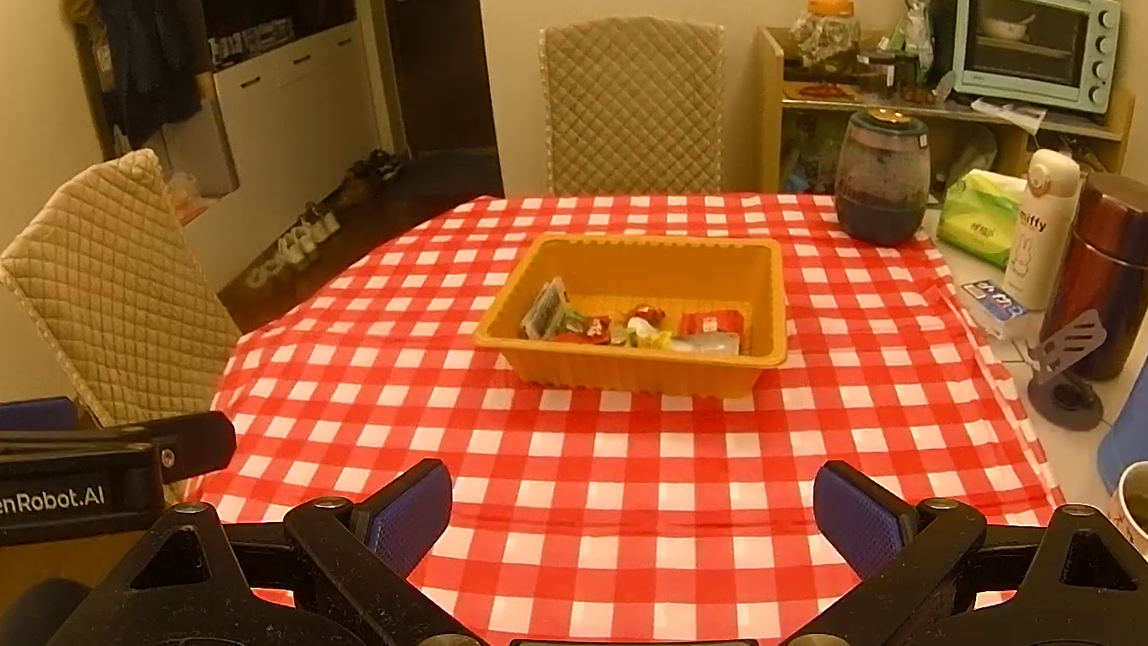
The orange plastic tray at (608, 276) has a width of 0.274m.
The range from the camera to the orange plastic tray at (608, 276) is 0.707m.
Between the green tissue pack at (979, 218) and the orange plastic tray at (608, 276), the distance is 0.499m.
